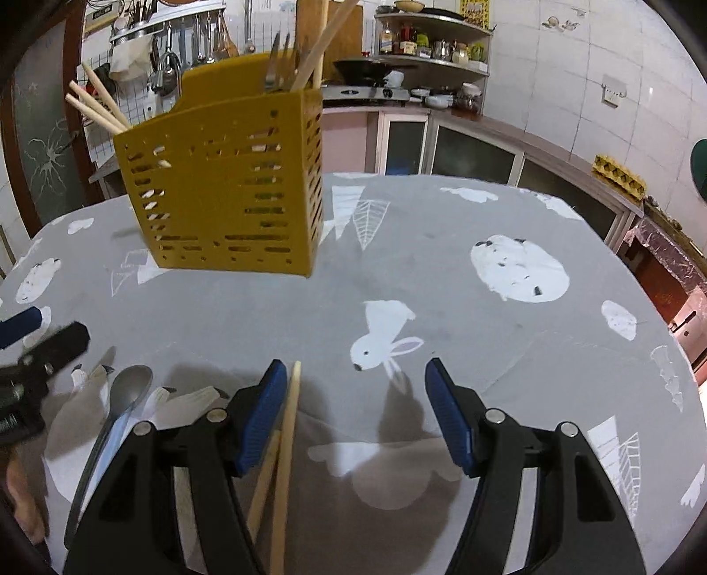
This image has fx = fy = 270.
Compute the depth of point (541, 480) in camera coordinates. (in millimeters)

54

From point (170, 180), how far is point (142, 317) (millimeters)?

103

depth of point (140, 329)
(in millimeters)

152

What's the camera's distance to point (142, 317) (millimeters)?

159

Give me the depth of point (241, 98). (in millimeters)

114

